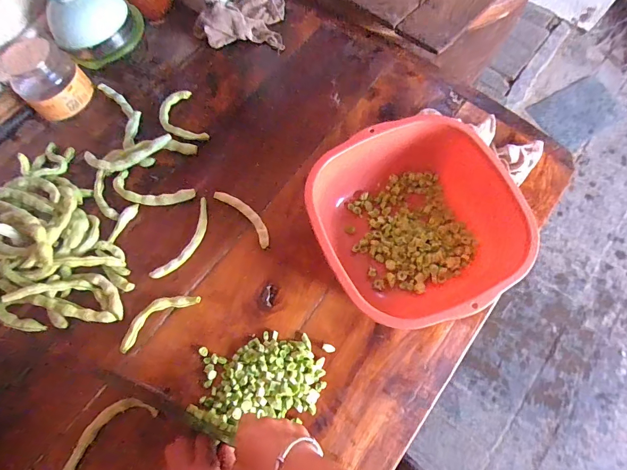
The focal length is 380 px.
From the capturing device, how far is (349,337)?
0.535m

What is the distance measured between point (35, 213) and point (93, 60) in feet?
0.949

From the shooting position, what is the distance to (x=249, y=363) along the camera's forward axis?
0.511 m

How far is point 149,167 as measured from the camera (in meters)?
0.622

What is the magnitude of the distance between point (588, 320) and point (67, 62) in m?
1.581

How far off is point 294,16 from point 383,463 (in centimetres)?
77.3

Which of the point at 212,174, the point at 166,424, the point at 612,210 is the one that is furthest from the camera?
the point at 612,210

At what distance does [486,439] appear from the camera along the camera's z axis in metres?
1.139

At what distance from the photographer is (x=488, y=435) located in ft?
3.754

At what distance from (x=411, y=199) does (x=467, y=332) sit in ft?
0.698

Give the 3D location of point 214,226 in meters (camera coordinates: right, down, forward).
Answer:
(-0.154, -0.014, 0.586)

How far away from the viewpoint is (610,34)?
5.403 feet

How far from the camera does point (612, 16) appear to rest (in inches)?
65.59

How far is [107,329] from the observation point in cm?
53.9

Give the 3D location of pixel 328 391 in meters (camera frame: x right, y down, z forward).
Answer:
(0.021, 0.210, 0.508)

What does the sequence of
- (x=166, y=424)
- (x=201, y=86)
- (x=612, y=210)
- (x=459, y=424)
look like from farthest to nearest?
1. (x=612, y=210)
2. (x=459, y=424)
3. (x=201, y=86)
4. (x=166, y=424)

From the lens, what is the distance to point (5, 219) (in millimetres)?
546

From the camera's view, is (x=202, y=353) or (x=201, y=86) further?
(x=201, y=86)

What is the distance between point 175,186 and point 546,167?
0.611 meters

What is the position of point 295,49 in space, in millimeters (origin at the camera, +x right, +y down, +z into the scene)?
(-33, -342, 695)

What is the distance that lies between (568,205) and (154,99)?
55.84 inches

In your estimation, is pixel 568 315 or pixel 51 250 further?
pixel 568 315
